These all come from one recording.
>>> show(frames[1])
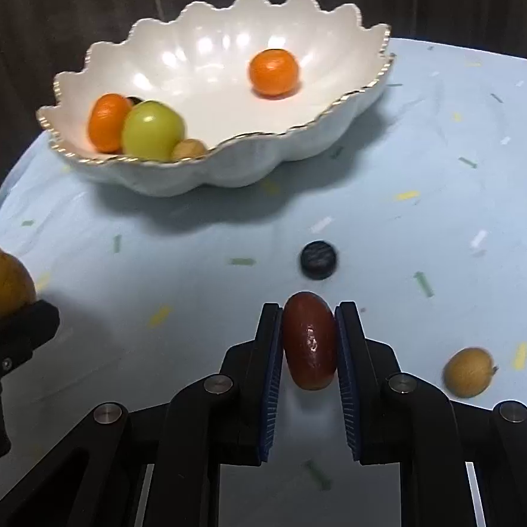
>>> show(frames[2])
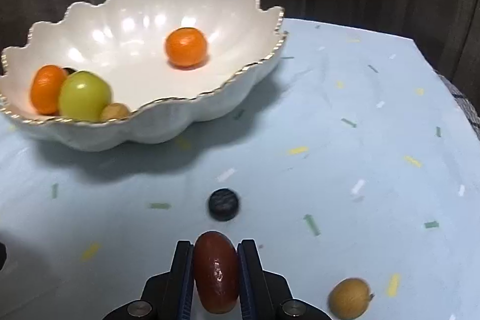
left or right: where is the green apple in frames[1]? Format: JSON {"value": "left"}
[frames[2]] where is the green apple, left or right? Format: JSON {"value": "left"}
